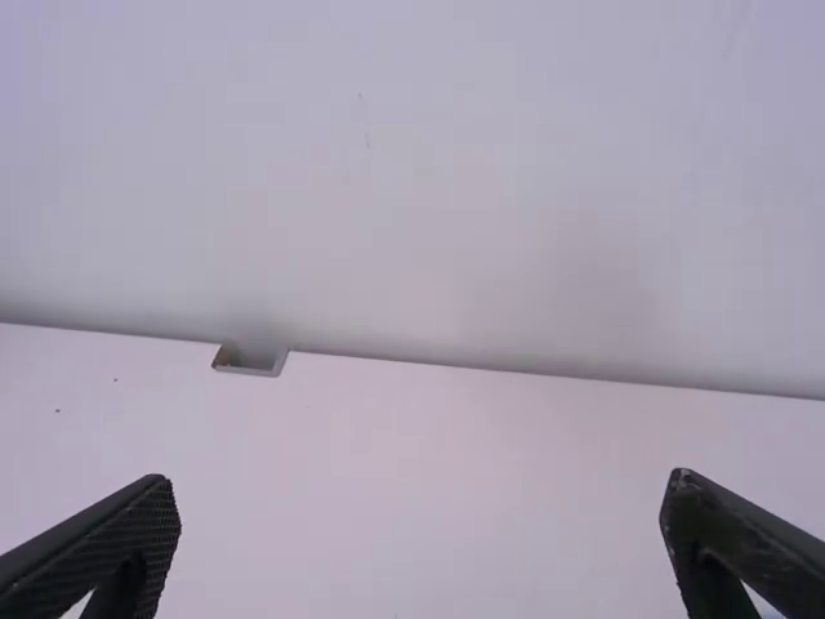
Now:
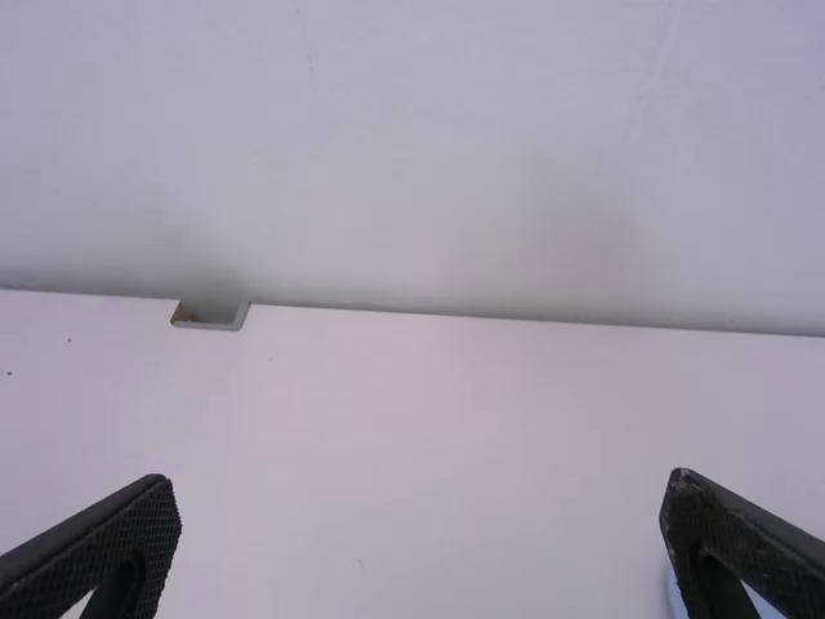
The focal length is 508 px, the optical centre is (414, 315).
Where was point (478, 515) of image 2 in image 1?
[513, 578]
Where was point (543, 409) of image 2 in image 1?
[578, 471]
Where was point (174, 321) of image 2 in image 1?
[215, 365]
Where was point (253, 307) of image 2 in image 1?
[291, 354]
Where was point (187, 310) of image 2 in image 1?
[227, 354]
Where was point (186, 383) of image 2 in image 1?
[226, 428]
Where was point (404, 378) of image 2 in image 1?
[439, 433]
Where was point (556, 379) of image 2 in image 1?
[590, 441]
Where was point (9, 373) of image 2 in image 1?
[58, 409]
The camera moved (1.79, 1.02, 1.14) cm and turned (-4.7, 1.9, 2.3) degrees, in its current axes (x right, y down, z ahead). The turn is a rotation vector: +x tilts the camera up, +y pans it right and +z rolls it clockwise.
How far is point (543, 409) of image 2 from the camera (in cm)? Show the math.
Match in image 1: (578, 471)
Lens distortion: small
Corrected for the turn = (578, 471) rotated by (4.7, -1.9, -2.3) degrees = (562, 419)
Shift in x = 562 - 543 = 19 px
Pixels from centre = 562 - 414 = 148 px
Depth = (focal length · move right - pixels from centre · move ahead) / shift = (508 · 1.79 - 148 · 1.14) / 19 = (909.32 - 168.72) / 19 = 740.6 / 19 = 39.0 cm
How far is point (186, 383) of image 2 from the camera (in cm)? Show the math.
Match in image 1: (226, 428)
Lens distortion: small
Corrected for the turn = (226, 428) rotated by (4.7, -1.9, -2.3) degrees = (214, 394)
Shift in x = 214 - 186 = 28 px
Pixels from centre = 214 - 414 = -200 px
Depth = (focal length · move right - pixels from centre · move ahead) / shift = (508 · 1.79 - (-200) · 1.14) / 28 = (909.32 - (-228)) / 28 = 1137.32 / 28 = 40.6 cm
